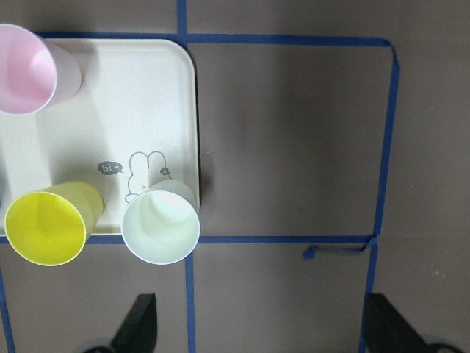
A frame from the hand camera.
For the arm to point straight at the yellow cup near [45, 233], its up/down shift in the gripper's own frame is 2.5cm down.
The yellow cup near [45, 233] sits 29.7cm from the gripper's fingertips.
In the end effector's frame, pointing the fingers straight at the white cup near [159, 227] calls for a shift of 10.4cm left and 2.7cm down.
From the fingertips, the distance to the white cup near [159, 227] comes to 25.7cm.
